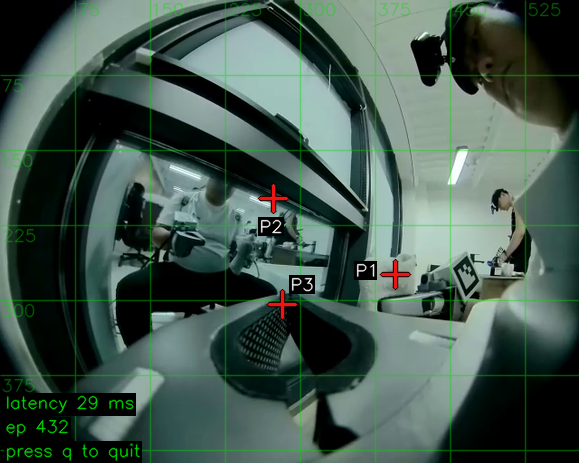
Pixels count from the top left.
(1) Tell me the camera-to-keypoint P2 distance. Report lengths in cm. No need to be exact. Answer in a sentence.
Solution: The estimated depth of keypoint P2 from the camera is 37 centimetres.
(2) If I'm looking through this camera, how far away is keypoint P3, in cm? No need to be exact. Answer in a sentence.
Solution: Looking through the camera, keypoint P3 is about 8 centimetres away.
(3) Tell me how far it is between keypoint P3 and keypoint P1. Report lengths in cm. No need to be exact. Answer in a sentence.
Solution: From keypoint P3 to keypoint P1 it is 19 centimetres.
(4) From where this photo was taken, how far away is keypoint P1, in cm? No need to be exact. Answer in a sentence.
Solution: Looking through the camera, keypoint P1 is about 17 centimetres away.
